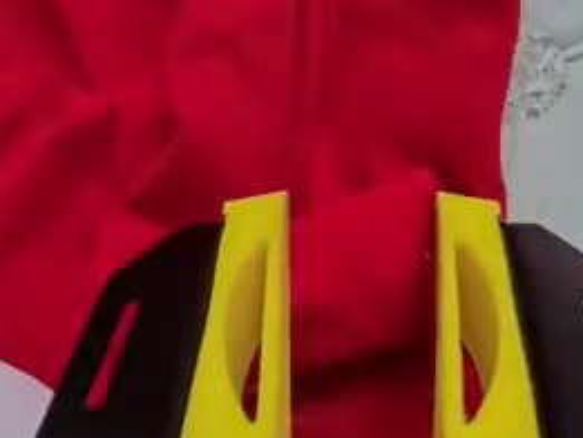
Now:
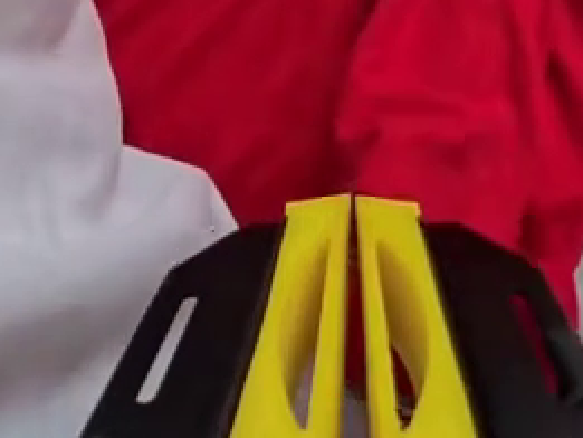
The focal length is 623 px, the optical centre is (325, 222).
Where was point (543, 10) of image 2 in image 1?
[358, 176]
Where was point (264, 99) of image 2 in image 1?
[52, 343]
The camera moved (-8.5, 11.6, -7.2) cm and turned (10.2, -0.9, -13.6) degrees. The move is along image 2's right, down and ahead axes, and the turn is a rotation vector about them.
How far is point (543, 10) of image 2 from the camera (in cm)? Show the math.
Match in image 1: (358, 176)
Lens distortion: too large to triangulate
Depth by eye ≈ 25.8 cm
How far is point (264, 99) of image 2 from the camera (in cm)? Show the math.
Match in image 1: (52, 343)
Lens distortion: too large to triangulate
Depth by eye ≈ 28.6 cm
